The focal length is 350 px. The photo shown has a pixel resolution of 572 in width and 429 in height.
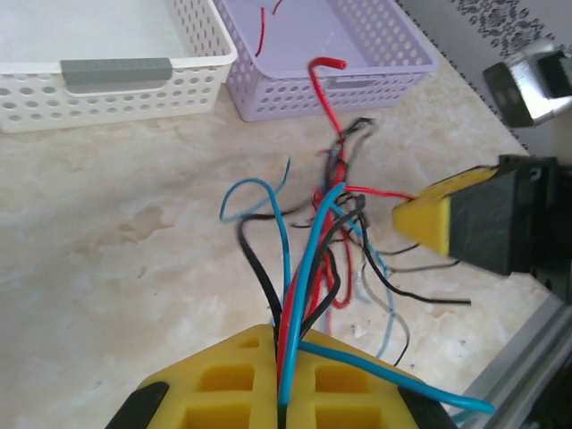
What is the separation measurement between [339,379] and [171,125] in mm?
337

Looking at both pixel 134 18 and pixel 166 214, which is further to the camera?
pixel 134 18

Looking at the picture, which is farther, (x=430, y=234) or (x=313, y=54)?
(x=313, y=54)

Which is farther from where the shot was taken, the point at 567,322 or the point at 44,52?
the point at 567,322

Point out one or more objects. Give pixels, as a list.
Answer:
- cables (332, 219)

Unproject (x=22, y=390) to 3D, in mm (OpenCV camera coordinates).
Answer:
(-168, 113, 227)

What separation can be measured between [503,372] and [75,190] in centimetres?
44.8

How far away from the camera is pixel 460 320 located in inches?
14.55

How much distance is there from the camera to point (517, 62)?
17.8cm

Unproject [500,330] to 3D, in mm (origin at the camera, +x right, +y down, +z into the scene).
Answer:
(241, 124, 382)

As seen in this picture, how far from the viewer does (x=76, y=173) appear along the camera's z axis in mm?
304

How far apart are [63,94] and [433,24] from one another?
27.36 inches

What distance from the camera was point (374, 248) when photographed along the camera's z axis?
37.4cm

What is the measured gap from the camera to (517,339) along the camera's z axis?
15.14 inches

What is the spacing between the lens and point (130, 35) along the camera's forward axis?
1.288 ft

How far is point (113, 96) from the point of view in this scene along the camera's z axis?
297 millimetres

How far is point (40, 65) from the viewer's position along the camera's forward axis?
9.63 inches

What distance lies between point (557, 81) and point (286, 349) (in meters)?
0.198
